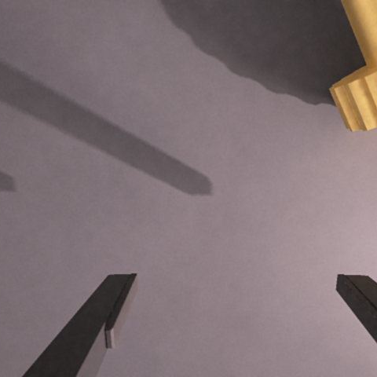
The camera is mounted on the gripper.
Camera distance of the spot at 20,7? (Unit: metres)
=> The spot at 20,7 lies at roughly 0.104m from the camera.
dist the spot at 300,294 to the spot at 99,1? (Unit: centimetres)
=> The straight-line distance between the spot at 300,294 and the spot at 99,1 is 13.2cm.
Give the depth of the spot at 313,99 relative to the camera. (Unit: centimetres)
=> The estimated depth of the spot at 313,99 from the camera is 10.3cm.
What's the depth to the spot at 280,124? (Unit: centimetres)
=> The depth of the spot at 280,124 is 10.6cm.
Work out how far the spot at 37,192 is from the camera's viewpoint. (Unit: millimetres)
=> In camera coordinates, the spot at 37,192 has a depth of 119mm.
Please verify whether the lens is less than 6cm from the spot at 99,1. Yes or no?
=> No
